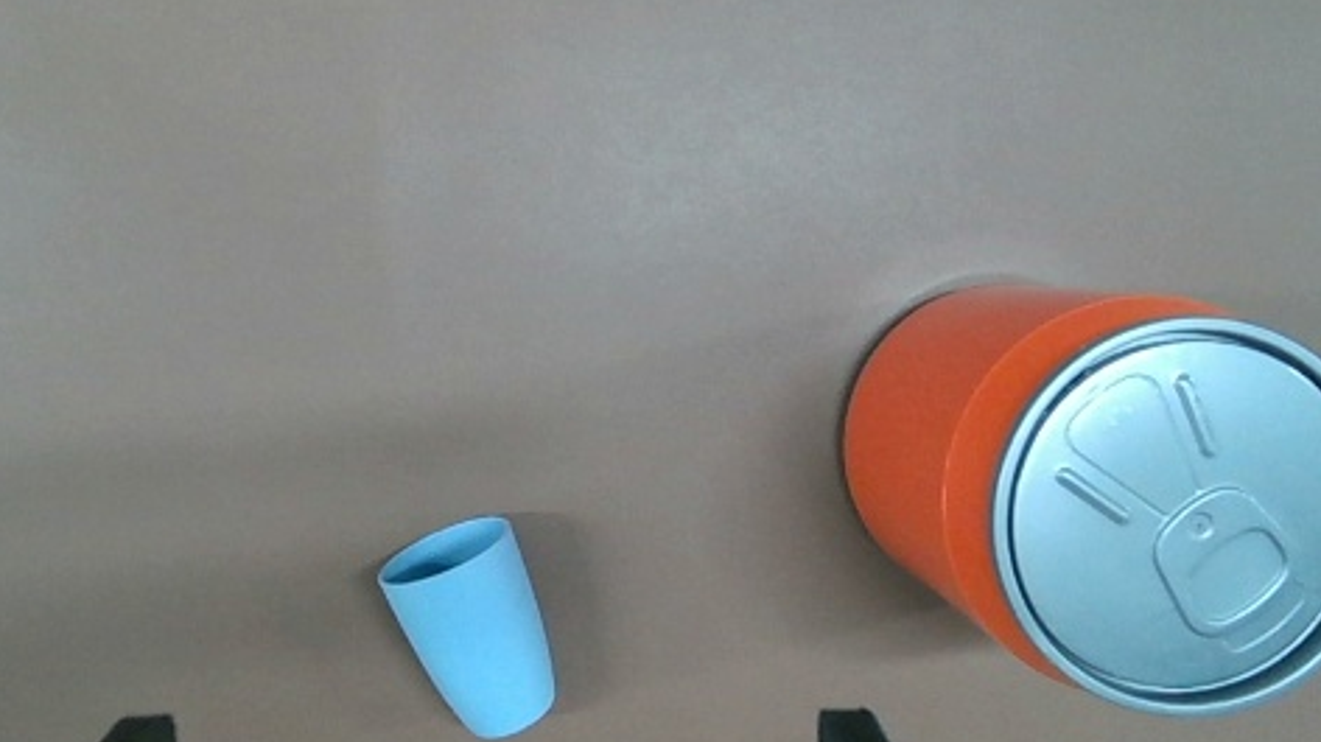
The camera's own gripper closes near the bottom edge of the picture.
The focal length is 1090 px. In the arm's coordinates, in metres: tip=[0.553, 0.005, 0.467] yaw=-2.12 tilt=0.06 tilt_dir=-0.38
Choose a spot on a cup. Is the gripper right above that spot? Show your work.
Cup: at (457, 589)
Spot straight below the gripper: (555, 394)
Gap right in the picture: about -0.054 m
Gap up in the picture: about -0.098 m
Picture right, in the arm's axes = (cos(yaw), sin(yaw)) = (cos(-2.12), sin(-2.12)) = (-0.522, -0.853)
Picture up, in the arm's axes = (-sin(yaw), cos(yaw)) = (0.853, -0.522)
Move = gap right * picture right + gap up * picture up = -0.054 * (-0.522, -0.853) + (-0.098) * (0.853, -0.522) = (-0.055, 0.097) m
Target = tip + move = (0.553, 0.005) + (-0.055, 0.097) = (0.498, 0.102) m
Distance to move = sqrt((-0.055)^2 + 0.097^2) = 0.112 m
Lined up (within 0.02 m)? 0.112 >= 0.02, so no
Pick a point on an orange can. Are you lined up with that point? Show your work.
Orange can: at (1134, 483)
Spot straight below the gripper: (555, 394)
Gap right in the picture: about 0.241 m
Gap up in the picture: about -0.020 m
Picture right, in the arm's axes = (cos(yaw), sin(yaw)) = (cos(-2.12), sin(-2.12)) = (-0.522, -0.853)
Picture up, in the arm's axes = (-sin(yaw), cos(yaw)) = (0.853, -0.522)
Move = gap right * picture right + gap up * picture up = 0.241 * (-0.522, -0.853) + (-0.020) * (0.853, -0.522) = (-0.143, -0.195) m
Target = tip + move = (0.553, 0.005) + (-0.143, -0.195) = (0.410, -0.190) m
Distance to move = sqrt((-0.143)^2 + (-0.195)^2) = 0.242 m
Lined up (within 0.02 m)? 0.242 >= 0.02, so no
